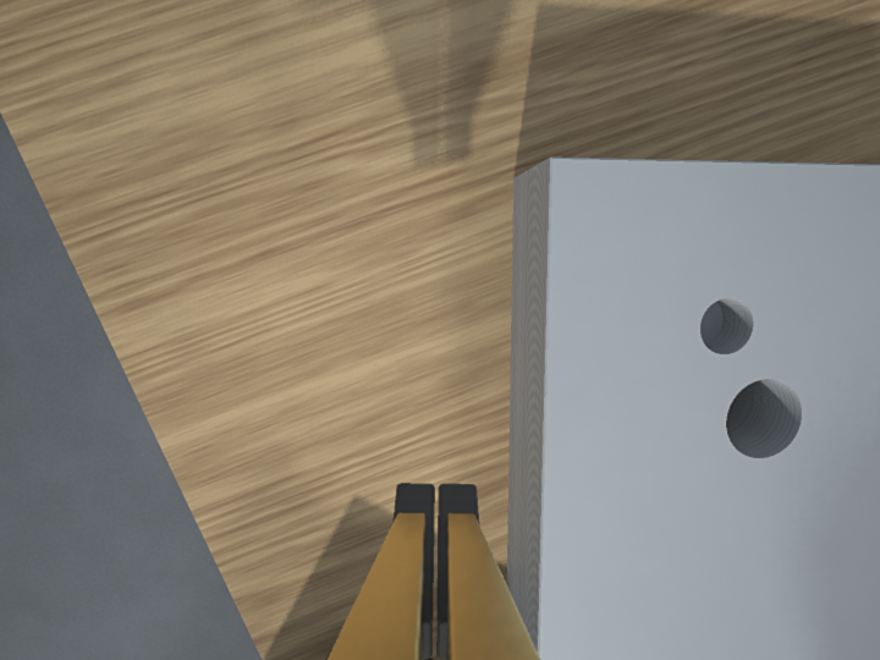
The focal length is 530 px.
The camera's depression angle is 80 degrees.
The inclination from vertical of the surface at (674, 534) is 90 degrees.
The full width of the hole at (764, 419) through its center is 2.4 cm.
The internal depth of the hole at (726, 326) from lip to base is 1.3 cm.
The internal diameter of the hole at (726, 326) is 1.6 cm.
